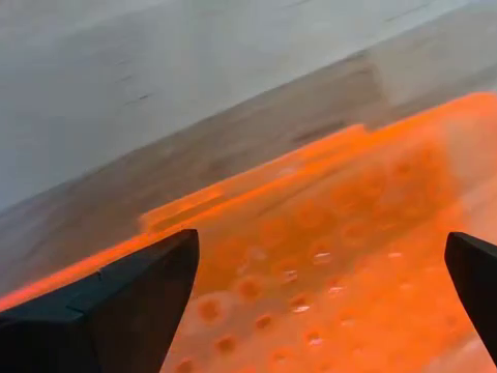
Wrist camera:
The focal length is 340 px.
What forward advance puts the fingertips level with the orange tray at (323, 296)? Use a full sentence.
Counting only the direction the gripper points, the orange tray at (323, 296) is ahead of the jaw tips by 2.7 cm.
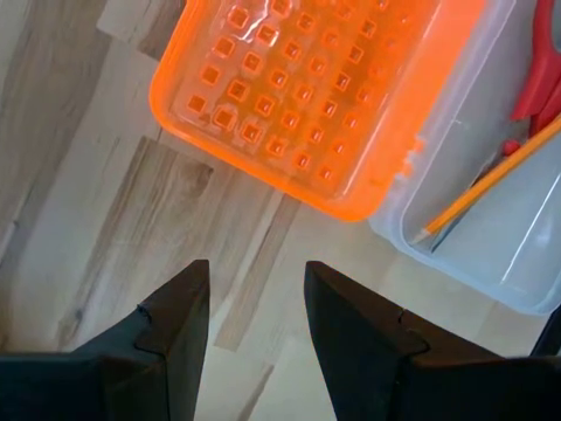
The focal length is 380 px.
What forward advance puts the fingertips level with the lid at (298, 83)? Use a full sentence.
Counting only the direction the gripper points, the lid at (298, 83) is ahead of the jaw tips by 13.1 cm.
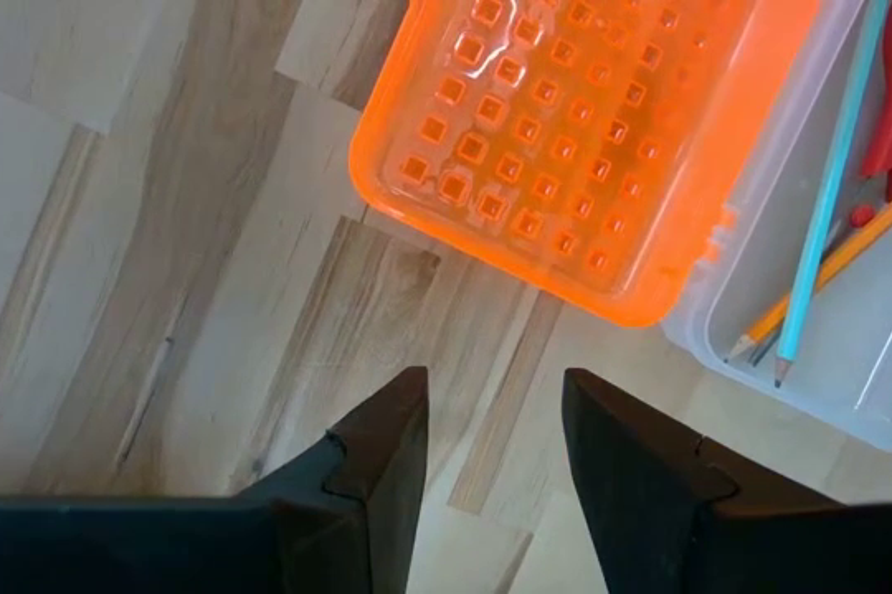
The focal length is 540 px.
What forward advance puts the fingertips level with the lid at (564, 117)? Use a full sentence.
Counting only the direction the gripper points, the lid at (564, 117) is ahead of the jaw tips by 13.4 cm.
